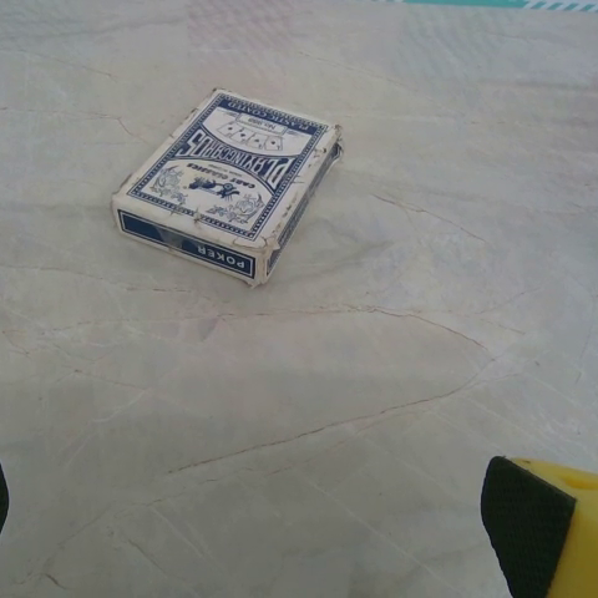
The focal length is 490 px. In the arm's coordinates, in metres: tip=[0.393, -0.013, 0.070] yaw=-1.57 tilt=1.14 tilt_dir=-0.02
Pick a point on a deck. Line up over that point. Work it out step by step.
Deck: pixel (229, 185)
Going straight down, the gripper lands at: (234, 550)
Offset right in the image ≈ -0.003 m
Offset up in the image ≈ 0.129 m
Image right, in the arm's axes = (cos(yaw), sin(yaw)) = (cos(-1.57), sin(-1.57)) = (0.001, -1.000)
Image up, in the arm's axes = (-sin(yaw), cos(yaw)) = (1.000, 0.001)
Move = offset right × image right + offset up × image up = -0.003 × (0.001, -1.000) + 0.129 × (1.000, 0.001) = (0.129, 0.003) m
New position = tip + move = (0.393, -0.013) + (0.129, 0.003) = (0.522, -0.010) m
Distance to move = √(0.129² + 0.003²) = 0.129 m
Lined up to begin with (within 0.02 m)? 0.129 ≥ 0.02, so no
